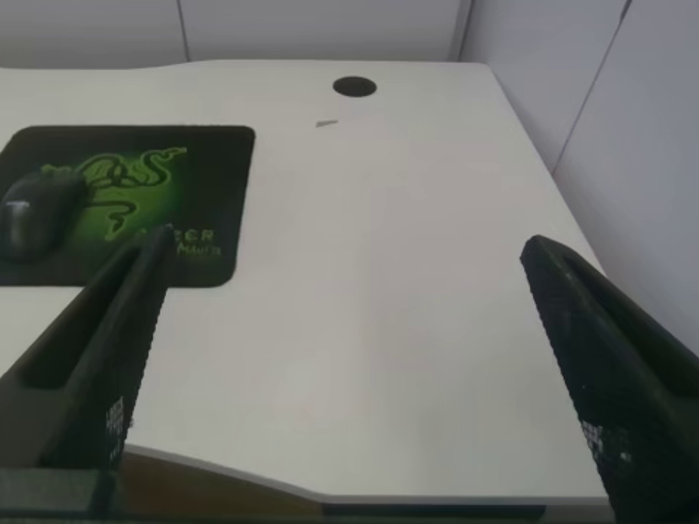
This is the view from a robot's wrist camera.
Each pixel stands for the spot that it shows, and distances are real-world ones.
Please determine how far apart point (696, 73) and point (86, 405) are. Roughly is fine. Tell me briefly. Roughly 17 inches.
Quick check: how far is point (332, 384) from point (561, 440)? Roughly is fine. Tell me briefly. Close to 6 inches.
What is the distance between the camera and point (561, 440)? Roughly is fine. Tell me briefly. About 12 inches.
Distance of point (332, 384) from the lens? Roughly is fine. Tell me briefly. Roughly 13 inches from the viewpoint.
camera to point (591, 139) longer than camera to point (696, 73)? yes
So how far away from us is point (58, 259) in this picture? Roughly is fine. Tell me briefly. Point (58, 259) sits about 15 inches away.
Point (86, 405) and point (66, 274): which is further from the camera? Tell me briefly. Point (66, 274) is more distant.
